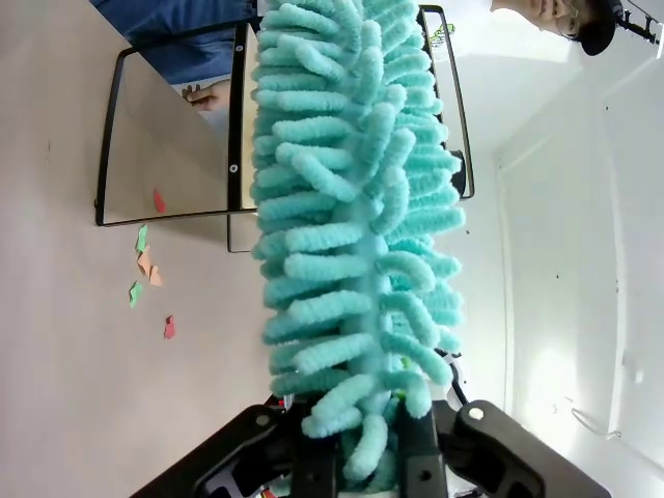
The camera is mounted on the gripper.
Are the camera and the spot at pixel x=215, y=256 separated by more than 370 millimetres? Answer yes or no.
yes
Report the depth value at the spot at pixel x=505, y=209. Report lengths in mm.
3366
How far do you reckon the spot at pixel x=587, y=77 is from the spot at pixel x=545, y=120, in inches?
26.9
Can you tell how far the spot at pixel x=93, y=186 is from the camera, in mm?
320
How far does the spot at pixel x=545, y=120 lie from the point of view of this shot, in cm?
245.5
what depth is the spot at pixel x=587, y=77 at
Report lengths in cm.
177.8
